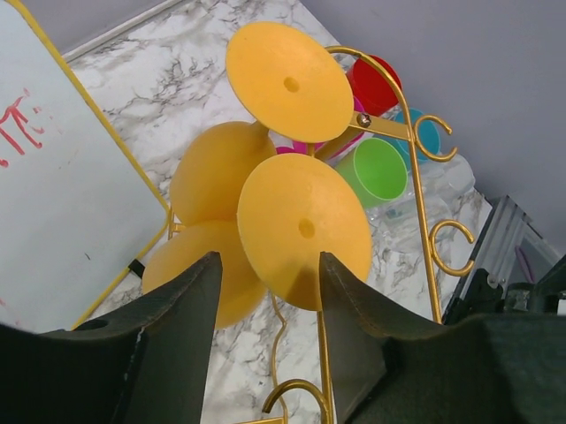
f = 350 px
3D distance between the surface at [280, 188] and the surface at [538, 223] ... 86 centimeters
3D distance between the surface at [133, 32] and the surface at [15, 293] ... 42 centimeters
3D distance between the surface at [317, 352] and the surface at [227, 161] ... 37 centimeters
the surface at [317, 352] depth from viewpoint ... 51 centimeters
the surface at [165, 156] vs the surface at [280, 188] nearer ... the surface at [280, 188]
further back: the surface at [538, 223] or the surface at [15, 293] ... the surface at [538, 223]
